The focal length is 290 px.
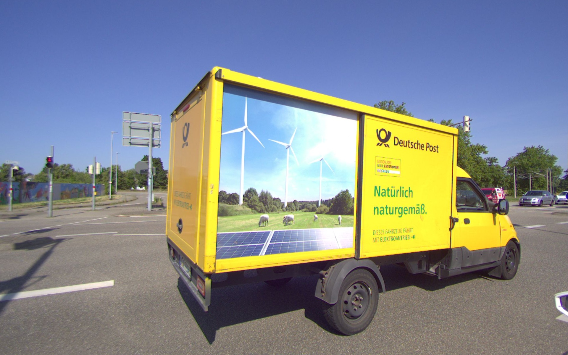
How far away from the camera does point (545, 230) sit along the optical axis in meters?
9.71

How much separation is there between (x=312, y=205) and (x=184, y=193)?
3.63ft

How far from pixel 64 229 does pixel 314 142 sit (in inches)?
385

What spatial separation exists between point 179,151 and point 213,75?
58 centimetres

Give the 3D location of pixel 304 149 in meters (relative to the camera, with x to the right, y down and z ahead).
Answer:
(0.16, -0.26, 2.62)

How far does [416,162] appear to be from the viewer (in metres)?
3.39

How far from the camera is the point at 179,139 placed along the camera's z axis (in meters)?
2.06

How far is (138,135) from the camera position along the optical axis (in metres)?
1.93

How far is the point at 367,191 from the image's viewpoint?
2.98 metres

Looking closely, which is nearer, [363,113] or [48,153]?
[363,113]

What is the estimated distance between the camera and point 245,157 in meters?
2.33

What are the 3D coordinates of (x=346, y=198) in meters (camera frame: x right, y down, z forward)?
(0.58, 0.18, 2.80)

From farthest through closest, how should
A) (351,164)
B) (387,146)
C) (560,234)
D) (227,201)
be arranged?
(560,234) → (387,146) → (351,164) → (227,201)

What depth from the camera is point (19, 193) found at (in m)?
29.8

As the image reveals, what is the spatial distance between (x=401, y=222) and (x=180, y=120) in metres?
2.49

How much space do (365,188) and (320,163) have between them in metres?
0.61

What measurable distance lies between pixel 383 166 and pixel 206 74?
1.98m

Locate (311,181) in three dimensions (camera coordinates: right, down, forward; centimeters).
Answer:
(22, 2, 257)

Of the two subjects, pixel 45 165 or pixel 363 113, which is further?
pixel 45 165

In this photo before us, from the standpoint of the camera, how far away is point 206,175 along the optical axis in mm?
2152

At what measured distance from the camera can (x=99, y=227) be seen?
946 centimetres

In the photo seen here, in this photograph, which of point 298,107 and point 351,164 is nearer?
point 298,107

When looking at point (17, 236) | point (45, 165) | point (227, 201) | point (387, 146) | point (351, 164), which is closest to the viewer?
point (227, 201)
